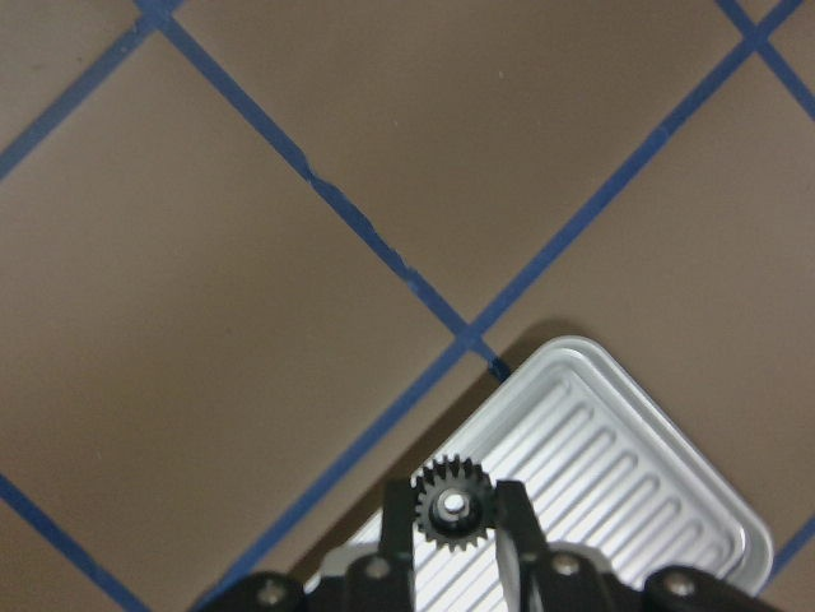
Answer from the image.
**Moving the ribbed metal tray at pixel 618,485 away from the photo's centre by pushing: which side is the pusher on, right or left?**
Left

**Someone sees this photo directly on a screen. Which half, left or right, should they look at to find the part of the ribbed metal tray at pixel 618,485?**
Right

